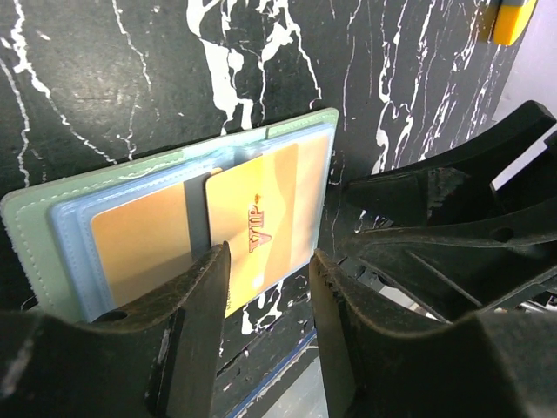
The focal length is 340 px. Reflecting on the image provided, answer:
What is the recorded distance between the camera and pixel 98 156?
108 millimetres

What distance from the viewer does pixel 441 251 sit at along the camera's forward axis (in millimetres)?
180

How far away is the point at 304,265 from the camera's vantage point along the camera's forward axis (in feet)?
0.775

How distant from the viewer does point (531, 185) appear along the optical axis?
0.611 ft

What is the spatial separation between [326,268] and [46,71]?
9.9 cm

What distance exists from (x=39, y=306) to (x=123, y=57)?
8.6 cm

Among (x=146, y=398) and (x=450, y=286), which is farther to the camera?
(x=450, y=286)

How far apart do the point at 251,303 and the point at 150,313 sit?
14.5 cm

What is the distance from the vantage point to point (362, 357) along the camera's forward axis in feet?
0.200

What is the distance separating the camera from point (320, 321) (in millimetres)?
111

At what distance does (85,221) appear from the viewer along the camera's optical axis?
0.348 feet

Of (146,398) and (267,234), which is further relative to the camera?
(267,234)

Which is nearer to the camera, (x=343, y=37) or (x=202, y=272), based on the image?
(x=202, y=272)

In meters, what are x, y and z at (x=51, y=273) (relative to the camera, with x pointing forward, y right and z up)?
(0.107, -0.070, -0.020)

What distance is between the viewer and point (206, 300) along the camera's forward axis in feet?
0.331

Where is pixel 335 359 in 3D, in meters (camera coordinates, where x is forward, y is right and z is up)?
(0.087, 0.016, -0.038)

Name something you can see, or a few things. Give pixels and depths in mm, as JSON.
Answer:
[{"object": "gold credit card marked VIP", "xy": [261, 218], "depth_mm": 172}]

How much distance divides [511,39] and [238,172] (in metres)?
0.372
